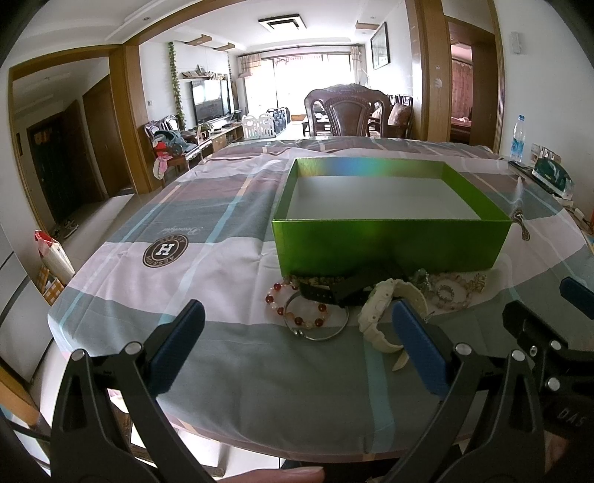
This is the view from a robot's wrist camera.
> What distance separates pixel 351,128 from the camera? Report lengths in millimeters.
1093mm
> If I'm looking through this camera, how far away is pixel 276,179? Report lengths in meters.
0.492m
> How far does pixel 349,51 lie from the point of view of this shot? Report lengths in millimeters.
4262mm
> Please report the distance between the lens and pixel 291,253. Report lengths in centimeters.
22.9cm
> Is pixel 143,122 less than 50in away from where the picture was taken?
no
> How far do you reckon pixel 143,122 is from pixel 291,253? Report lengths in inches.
136.6in
